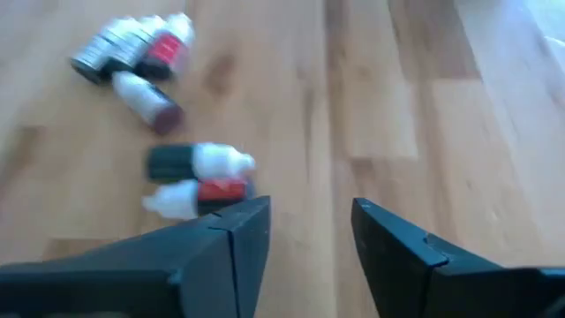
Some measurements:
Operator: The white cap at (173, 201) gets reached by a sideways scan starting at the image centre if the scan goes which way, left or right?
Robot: Left
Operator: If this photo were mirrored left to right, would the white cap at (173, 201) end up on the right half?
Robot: Yes
